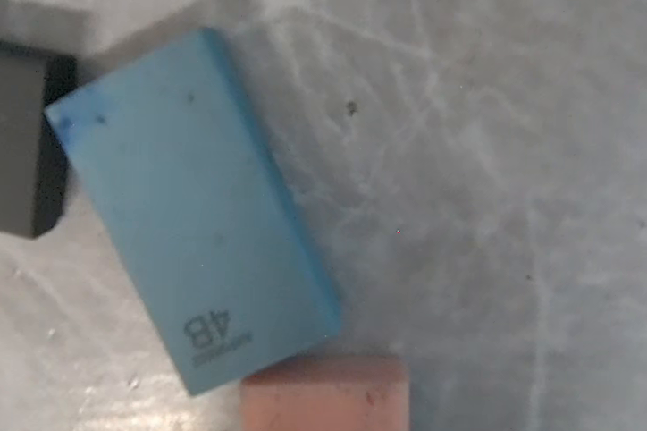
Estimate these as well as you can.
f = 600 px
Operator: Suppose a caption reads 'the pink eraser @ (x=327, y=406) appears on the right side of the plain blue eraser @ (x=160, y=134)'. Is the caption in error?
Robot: no
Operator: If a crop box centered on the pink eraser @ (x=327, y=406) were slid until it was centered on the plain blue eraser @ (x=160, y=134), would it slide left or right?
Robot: left
